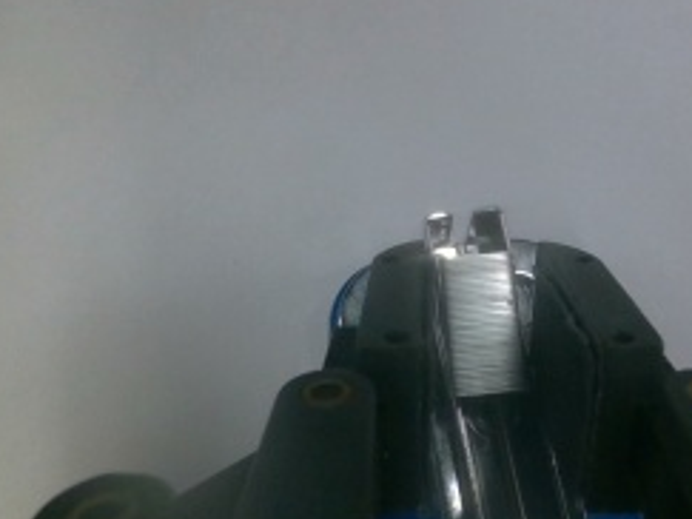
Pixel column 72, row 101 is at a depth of 18.4 centimeters.
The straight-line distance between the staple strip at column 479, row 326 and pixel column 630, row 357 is 2.6 centimeters.
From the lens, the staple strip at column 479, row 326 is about 9.0 centimeters away.
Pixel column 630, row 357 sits 6.8 centimeters from the camera.
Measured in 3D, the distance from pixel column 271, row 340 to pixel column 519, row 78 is 10.0 centimeters.
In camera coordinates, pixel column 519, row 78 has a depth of 17.2 centimeters.
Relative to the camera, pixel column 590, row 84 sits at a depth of 17.0 centimeters.
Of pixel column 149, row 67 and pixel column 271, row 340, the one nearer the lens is pixel column 271, row 340.
